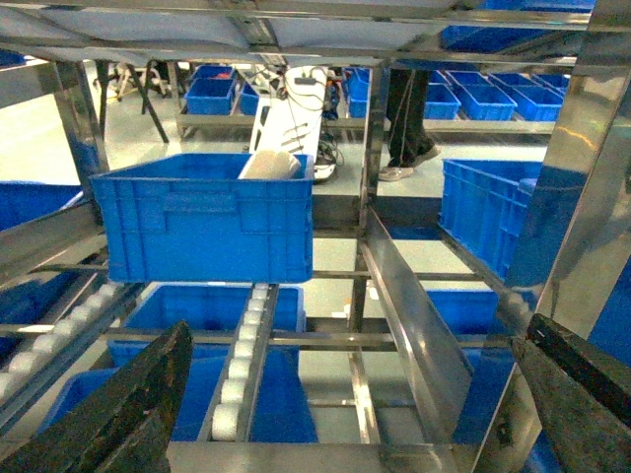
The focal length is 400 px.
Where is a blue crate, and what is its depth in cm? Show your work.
Location: (182, 221)
Edge pixels: (103, 217), (310, 218)
Size in the image = √((310 - 103)² + (218 - 217)²) = 207 px
Real size ≈ 30.8 cm
Depth = focal length · real size / size in the image = 400 · 30.8 / 207 = 59.5 cm
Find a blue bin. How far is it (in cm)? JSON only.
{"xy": [209, 307], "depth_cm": 112.9}
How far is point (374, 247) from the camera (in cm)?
85.2
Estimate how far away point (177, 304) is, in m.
1.119
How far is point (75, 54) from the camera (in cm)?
74.3
